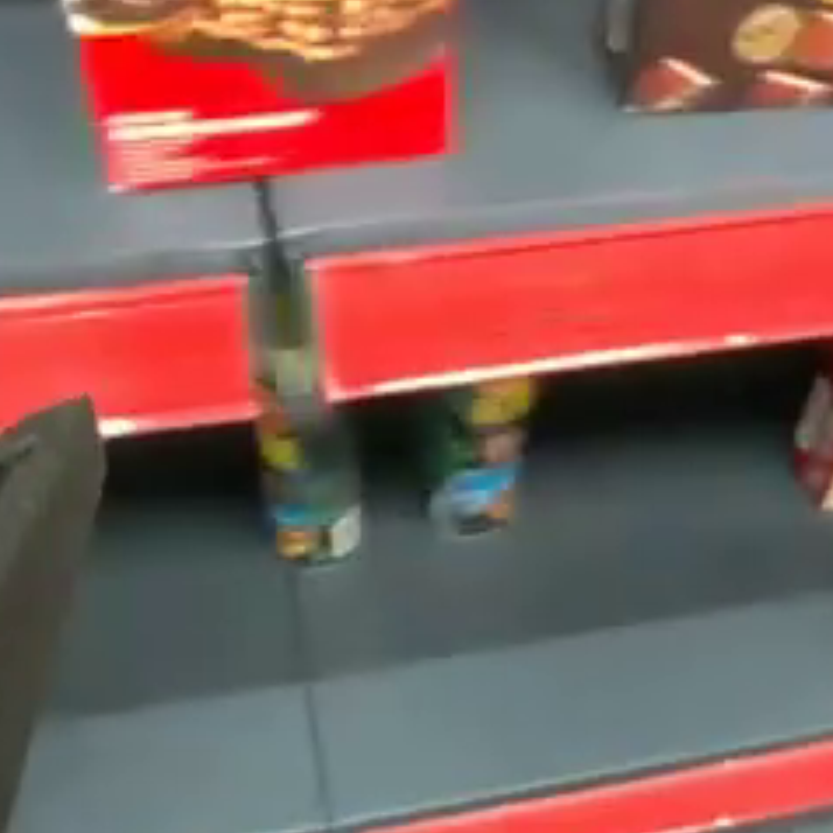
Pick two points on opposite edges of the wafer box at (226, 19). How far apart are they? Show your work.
Physical size ≈ 10.6 cm
Endpoints: (68, 19), (453, 19)
Size in pixels = 453 - 68 = 385 px
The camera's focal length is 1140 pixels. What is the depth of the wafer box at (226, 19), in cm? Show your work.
Depth = focal length × physical size / size in pixels = 1140 × 10.6 / 385 = 31.4 cm
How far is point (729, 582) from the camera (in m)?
0.766
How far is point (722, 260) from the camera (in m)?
0.377
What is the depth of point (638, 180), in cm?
36.4
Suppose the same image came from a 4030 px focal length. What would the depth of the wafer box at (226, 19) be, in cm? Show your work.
Depth = focal length × physical size / size in pixels = 4030 × 10.6 / 385 = 111.0 cm
